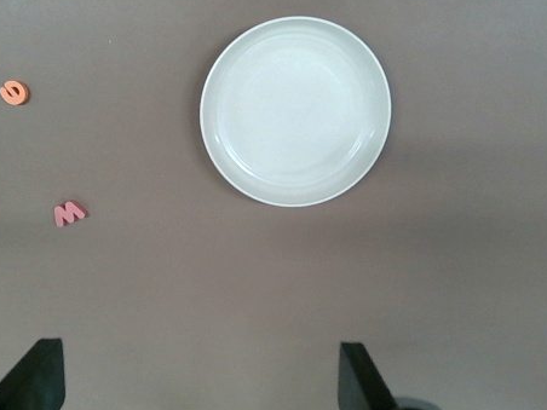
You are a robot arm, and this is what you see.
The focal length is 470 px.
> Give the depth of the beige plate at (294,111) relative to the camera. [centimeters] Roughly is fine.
Roughly 50 centimeters.
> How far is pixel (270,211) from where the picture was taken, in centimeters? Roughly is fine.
Roughly 54 centimeters.
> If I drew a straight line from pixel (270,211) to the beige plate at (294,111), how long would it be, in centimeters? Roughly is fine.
Roughly 12 centimeters.
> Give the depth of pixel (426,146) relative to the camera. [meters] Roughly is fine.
Roughly 0.53 meters.
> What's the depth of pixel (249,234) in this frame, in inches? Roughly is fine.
Roughly 22 inches.
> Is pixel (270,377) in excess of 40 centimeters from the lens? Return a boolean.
True
